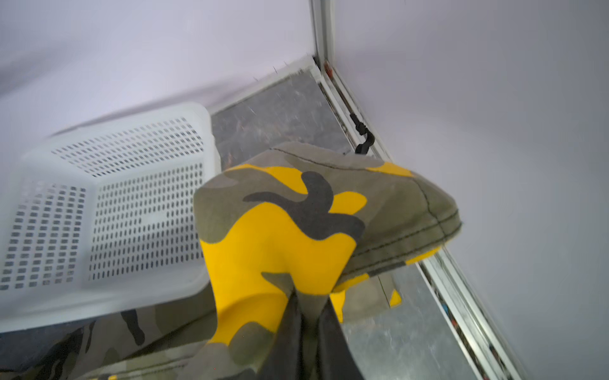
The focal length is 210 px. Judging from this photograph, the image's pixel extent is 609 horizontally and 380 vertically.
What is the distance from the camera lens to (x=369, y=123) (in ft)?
1.399

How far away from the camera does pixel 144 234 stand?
0.390 meters

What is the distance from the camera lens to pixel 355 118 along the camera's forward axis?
42.5 centimetres

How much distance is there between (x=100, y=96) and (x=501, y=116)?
0.543 metres

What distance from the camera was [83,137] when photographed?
0.351m

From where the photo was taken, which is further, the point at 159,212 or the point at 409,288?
the point at 159,212

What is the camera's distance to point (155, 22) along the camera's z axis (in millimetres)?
302

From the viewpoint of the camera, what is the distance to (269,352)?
0.063m

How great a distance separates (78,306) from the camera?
274mm

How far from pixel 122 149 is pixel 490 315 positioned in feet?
2.202

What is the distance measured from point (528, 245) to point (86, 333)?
0.630 metres

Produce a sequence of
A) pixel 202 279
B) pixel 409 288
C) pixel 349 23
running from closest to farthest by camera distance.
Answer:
pixel 202 279, pixel 409 288, pixel 349 23

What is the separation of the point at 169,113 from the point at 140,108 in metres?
0.105

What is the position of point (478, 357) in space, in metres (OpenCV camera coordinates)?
(0.247, 0.236, 0.308)

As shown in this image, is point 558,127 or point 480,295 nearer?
point 558,127

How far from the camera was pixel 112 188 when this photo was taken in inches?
16.77

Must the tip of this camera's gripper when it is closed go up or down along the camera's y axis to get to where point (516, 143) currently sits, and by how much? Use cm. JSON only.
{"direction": "up", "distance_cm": 8.5}

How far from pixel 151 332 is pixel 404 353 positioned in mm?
375

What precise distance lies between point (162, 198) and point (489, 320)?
0.594 meters

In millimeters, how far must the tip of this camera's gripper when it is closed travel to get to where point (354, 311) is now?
272

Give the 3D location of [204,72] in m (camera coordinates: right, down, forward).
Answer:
(-0.188, -0.190, 0.390)

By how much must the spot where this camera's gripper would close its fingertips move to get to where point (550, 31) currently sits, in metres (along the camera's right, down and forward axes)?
(0.166, -0.147, 0.050)

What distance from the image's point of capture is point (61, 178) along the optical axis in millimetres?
392

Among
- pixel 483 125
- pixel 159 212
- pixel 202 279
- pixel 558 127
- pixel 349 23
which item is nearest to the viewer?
pixel 558 127

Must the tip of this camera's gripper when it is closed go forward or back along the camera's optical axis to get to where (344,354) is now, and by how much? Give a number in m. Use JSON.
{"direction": "back", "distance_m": 0.033}

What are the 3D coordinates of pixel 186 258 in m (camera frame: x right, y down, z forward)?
(-0.209, 0.121, 0.368)

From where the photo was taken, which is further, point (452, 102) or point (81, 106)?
point (81, 106)
